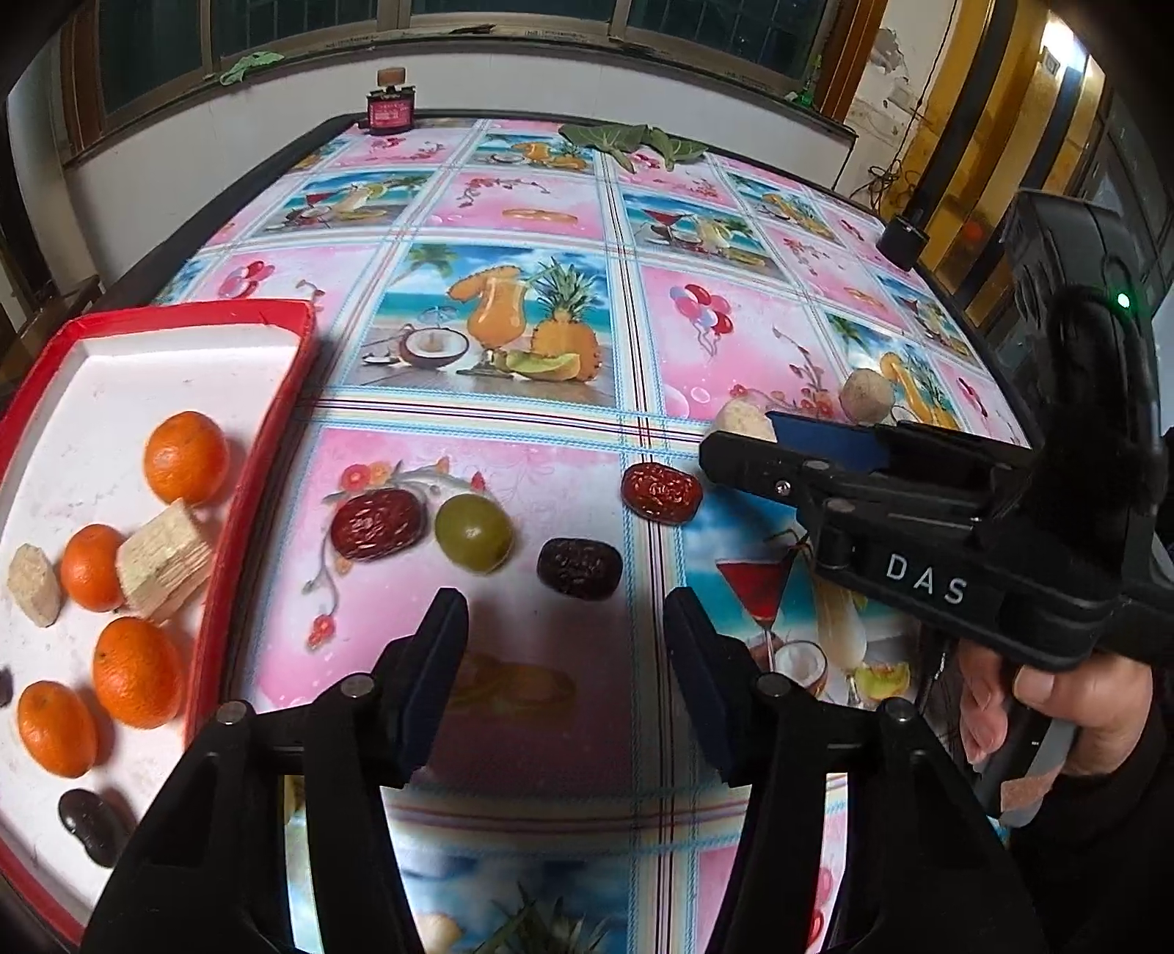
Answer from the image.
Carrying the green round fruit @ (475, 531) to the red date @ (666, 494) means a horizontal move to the right in the frame.
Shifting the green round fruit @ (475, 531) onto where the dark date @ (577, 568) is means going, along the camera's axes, 1.2 in right, 0.5 in down and 0.1 in forward.
